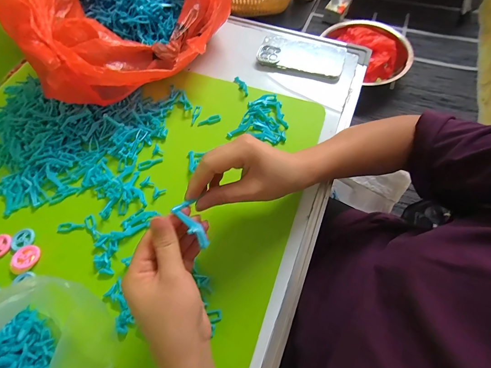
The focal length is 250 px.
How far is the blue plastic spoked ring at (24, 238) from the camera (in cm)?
35.3
